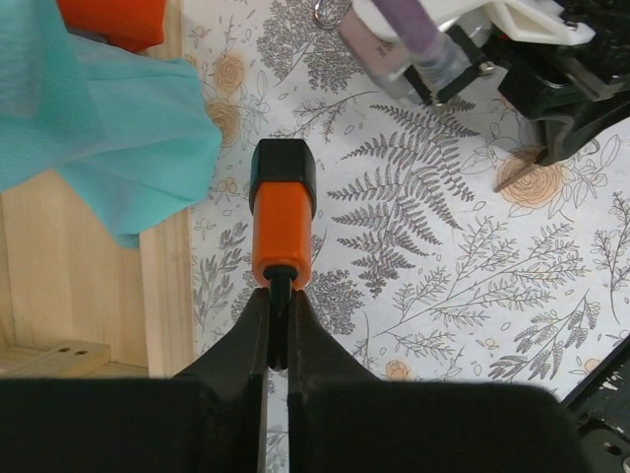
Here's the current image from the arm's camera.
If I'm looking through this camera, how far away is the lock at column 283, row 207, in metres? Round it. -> 0.13 metres
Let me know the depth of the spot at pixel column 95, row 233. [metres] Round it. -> 0.39 metres
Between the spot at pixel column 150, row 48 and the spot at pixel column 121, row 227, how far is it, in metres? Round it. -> 0.14 metres
